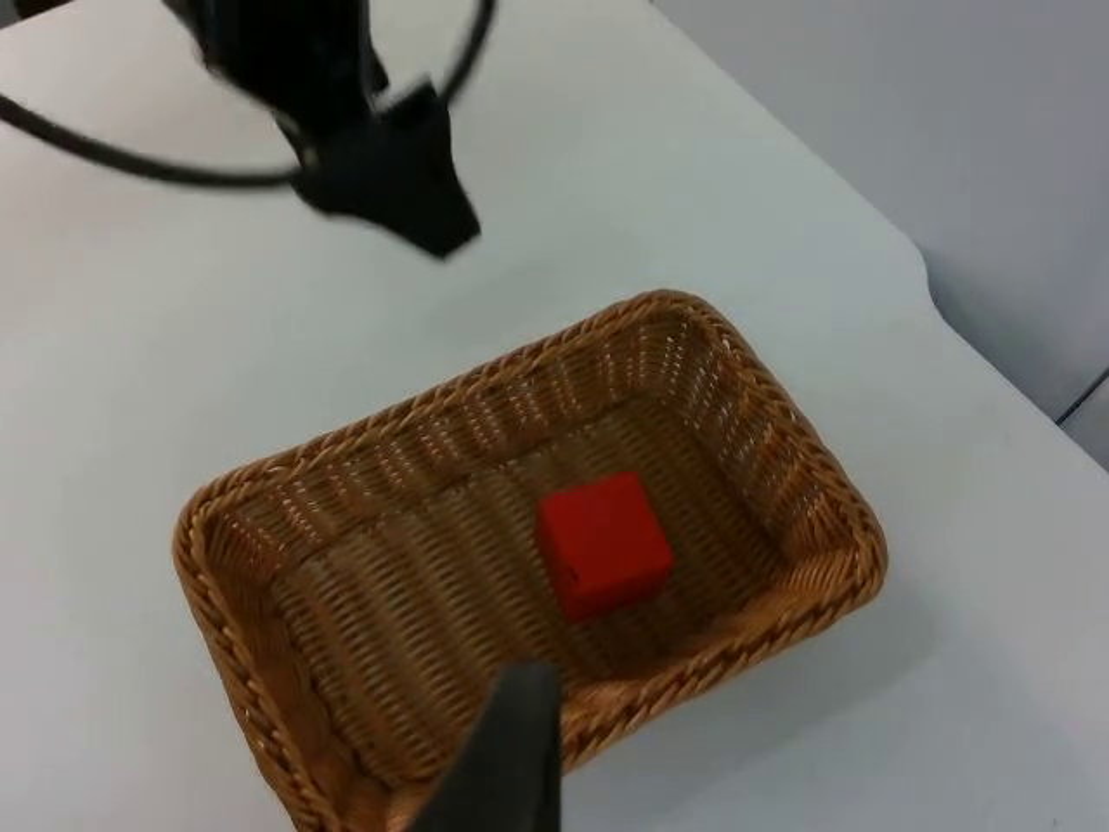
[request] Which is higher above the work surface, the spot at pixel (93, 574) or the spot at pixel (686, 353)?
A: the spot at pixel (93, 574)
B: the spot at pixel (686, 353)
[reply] B: the spot at pixel (686, 353)
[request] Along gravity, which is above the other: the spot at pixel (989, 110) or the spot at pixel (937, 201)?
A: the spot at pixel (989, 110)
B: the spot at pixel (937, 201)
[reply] A: the spot at pixel (989, 110)
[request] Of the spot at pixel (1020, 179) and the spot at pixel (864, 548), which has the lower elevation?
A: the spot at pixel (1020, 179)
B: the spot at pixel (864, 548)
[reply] B: the spot at pixel (864, 548)
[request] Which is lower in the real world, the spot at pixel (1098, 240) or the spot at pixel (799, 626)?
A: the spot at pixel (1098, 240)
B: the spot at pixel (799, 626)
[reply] B: the spot at pixel (799, 626)
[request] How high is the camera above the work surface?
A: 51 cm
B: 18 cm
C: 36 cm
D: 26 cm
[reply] A: 51 cm
